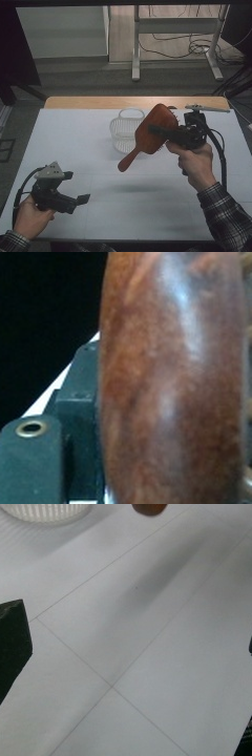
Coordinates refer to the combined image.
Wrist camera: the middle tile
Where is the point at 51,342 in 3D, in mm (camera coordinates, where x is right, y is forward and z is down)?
(-262, 1314, -128)

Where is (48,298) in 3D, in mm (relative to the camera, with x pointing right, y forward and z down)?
(-264, 1252, -273)

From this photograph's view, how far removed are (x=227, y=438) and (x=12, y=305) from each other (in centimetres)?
122.7

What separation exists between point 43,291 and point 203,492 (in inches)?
49.38

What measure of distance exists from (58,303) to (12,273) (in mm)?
188

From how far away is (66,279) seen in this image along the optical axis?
126.5cm

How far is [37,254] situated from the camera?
1.181 meters

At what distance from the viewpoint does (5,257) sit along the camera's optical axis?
3.707 feet

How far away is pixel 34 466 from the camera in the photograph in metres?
0.068

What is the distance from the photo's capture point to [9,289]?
1.169 meters

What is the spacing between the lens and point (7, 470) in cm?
6.7

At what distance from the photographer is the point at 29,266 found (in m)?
1.179

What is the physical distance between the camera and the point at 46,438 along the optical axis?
76 millimetres
